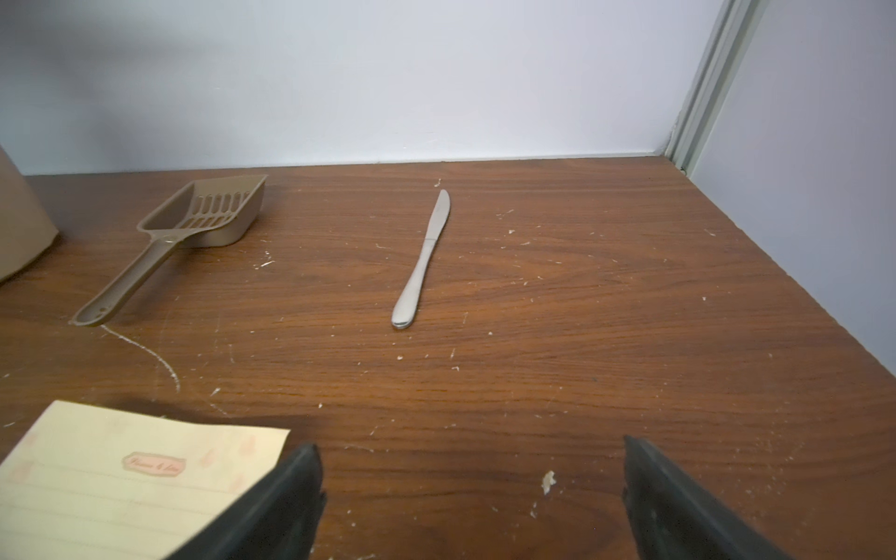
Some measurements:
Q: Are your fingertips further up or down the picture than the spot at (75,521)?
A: up
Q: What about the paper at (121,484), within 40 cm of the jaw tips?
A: yep
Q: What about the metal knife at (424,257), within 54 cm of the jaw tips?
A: yep
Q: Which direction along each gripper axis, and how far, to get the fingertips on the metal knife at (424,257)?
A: 3.0 cm to the left, 3.4 cm down, 22.9 cm forward
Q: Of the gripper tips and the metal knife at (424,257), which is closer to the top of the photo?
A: the metal knife at (424,257)
